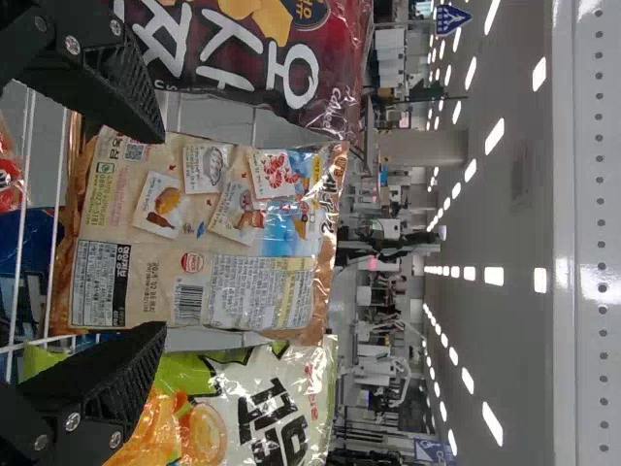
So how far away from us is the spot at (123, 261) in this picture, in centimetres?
Approx. 25.5 centimetres

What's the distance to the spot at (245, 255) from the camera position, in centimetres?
Approx. 27.2 centimetres

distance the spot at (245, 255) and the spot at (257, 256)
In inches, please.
Approx. 0.3 inches

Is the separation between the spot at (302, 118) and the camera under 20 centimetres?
No

